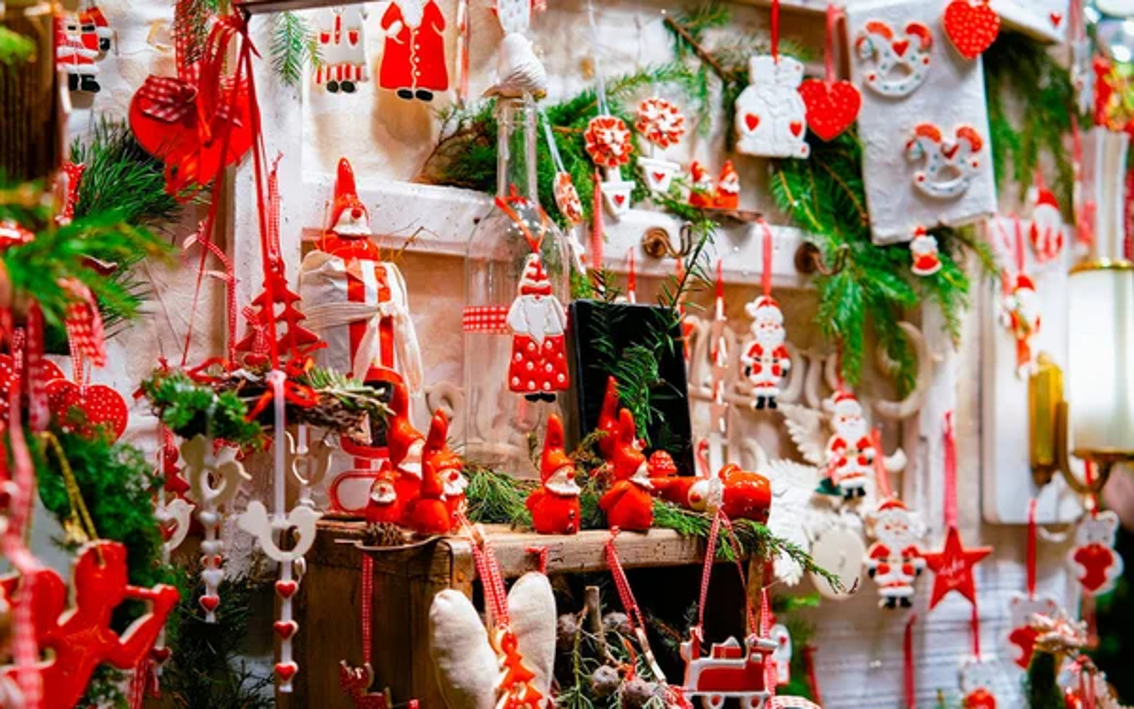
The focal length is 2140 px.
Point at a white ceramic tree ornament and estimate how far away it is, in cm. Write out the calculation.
Pixel: (210, 505)
Endpoints: (210, 439), (212, 621)
Size in pixels = √((212 - 210)² + (621 - 439)²) = 182 px
True size ≈ 11.5 cm
Depth = focal length · true size / size in pixels = 2140 · 11.5 / 182 = 135.2 cm
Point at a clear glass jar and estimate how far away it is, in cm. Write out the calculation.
Pixel: (499, 292)
Endpoints: (499, 469), (518, 99)
Size in pixels = √((518 - 499)² + (469 - 99)²) = 370 px
True size ≈ 28.5 cm
Depth = focal length · true size / size in pixels = 2140 · 28.5 / 370 = 164.8 cm
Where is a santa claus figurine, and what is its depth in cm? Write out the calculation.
Pixel: (537, 337)
Endpoints: (533, 254), (539, 399)
Size in pixels = √((539 - 533)² + (399 - 254)²) = 145 px
True size ≈ 10.7 cm
Depth = focal length · true size / size in pixels = 2140 · 10.7 / 145 = 157.9 cm
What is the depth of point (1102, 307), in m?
1.98
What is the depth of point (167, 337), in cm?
156.3
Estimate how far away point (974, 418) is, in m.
2.03
